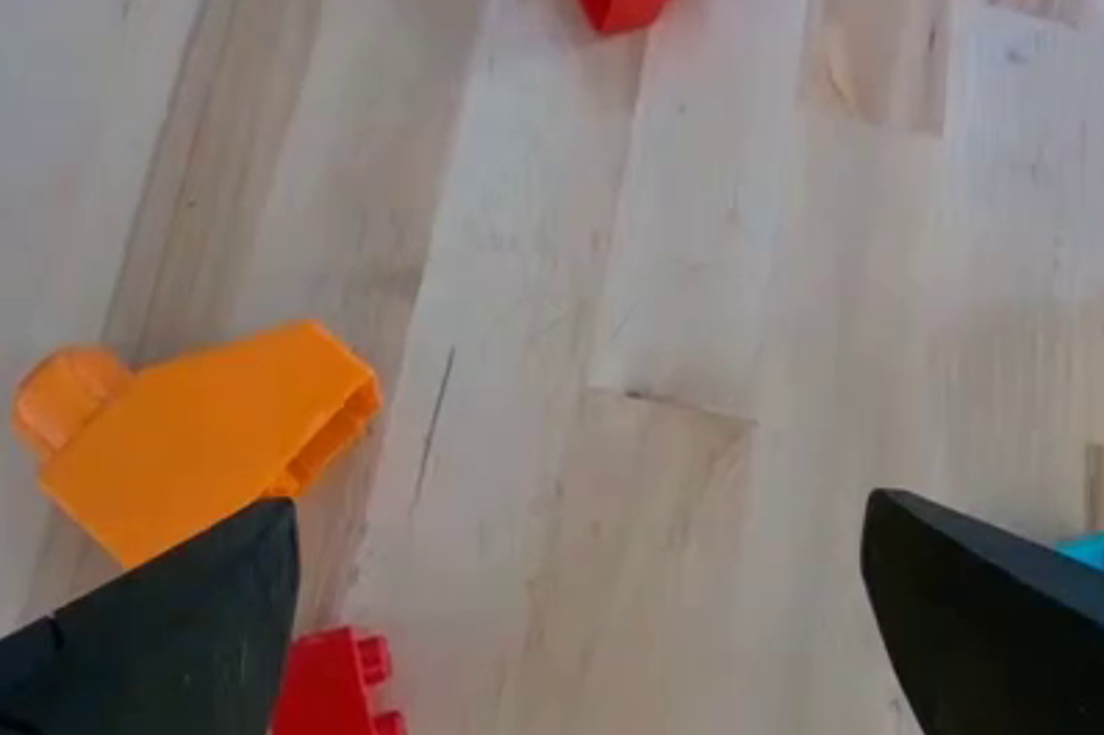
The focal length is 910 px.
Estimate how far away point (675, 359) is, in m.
0.23
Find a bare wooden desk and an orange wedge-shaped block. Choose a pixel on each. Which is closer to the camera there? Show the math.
Bare wooden desk: pixel (744, 314), depth ~ 23.7 cm
Orange wedge-shaped block: pixel (203, 434), depth ~ 18.7 cm
Compare the depths: 18.7 < 23.7
Closer to the camera: orange wedge-shaped block
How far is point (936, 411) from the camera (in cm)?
23.4
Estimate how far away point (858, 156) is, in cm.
25.2
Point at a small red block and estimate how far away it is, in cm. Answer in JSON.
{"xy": [331, 716], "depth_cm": 17.5}
